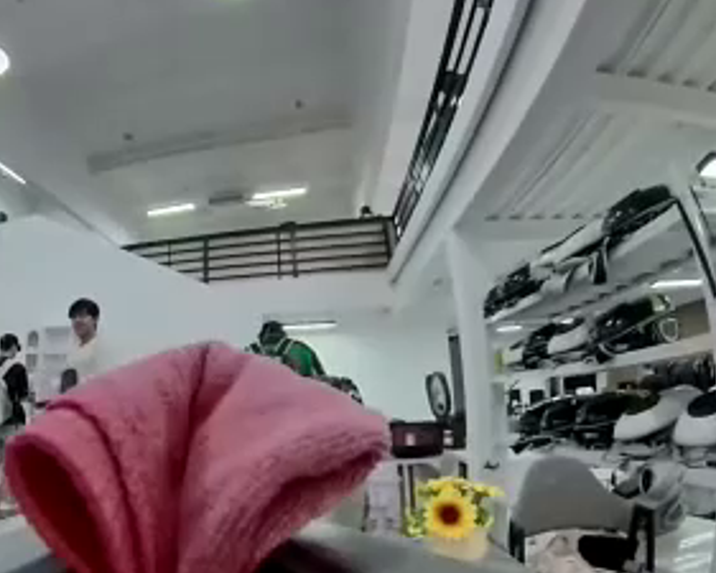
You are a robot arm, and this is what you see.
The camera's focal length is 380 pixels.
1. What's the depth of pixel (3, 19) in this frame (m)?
about 2.882 meters
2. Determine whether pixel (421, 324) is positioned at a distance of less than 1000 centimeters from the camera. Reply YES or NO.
YES
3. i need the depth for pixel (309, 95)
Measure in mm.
about 5962 millimeters
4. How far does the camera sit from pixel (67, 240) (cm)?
about 365.2 centimeters
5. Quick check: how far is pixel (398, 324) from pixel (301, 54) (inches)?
about 170.6 inches
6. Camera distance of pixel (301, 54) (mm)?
about 5201 millimeters
